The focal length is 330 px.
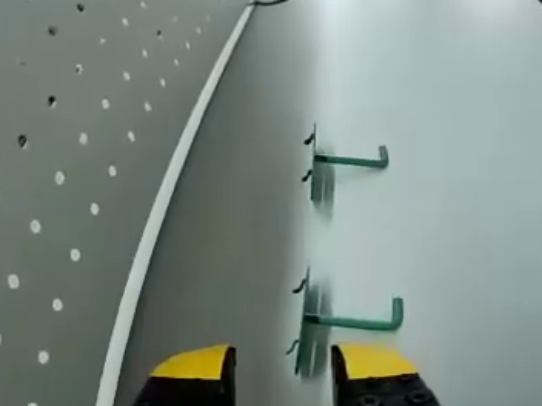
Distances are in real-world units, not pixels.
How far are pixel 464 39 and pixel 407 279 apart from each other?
21.1 cm

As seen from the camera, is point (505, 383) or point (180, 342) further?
point (180, 342)

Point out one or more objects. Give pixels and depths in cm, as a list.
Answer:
- white table [505, 126]: 15.4 cm

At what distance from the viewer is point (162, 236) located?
0.190m

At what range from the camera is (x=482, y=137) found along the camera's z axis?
0.511 feet

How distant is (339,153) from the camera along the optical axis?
18.2 cm

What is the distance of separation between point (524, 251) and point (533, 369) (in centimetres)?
5.5

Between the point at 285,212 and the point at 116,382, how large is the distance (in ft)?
0.431

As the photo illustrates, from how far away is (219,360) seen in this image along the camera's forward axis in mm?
96

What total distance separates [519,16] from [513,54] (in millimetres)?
90

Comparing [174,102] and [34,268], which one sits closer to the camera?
[34,268]

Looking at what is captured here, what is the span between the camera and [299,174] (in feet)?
0.600

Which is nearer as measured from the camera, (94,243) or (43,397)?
(43,397)

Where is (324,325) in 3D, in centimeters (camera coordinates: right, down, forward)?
(2.2, 5.2, 13.2)

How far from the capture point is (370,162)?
6.59 inches

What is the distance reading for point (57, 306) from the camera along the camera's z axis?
0.118 meters

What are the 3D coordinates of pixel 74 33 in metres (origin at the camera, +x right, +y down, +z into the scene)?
(-0.100, -0.085, 0.127)

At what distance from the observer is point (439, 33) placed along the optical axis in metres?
0.224
